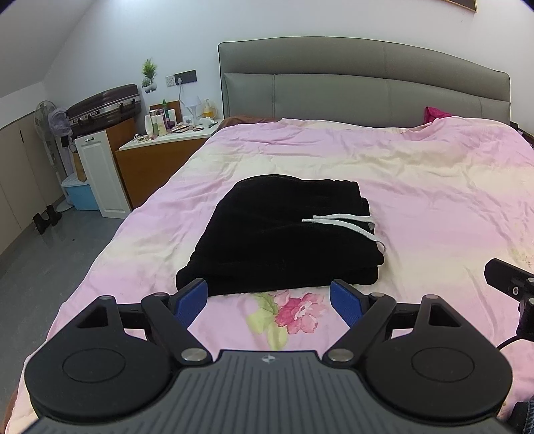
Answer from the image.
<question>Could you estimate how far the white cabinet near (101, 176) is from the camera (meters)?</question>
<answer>1.470 m</answer>
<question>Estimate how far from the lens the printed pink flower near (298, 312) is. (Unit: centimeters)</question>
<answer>33.5 cm</answer>
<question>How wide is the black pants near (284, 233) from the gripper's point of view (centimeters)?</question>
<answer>31.2 cm</answer>
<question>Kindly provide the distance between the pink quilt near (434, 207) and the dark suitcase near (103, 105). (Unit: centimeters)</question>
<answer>178.7 cm</answer>
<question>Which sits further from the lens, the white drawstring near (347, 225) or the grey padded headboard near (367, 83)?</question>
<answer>The grey padded headboard</answer>
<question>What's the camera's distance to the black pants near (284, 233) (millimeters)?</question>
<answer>391 mm</answer>
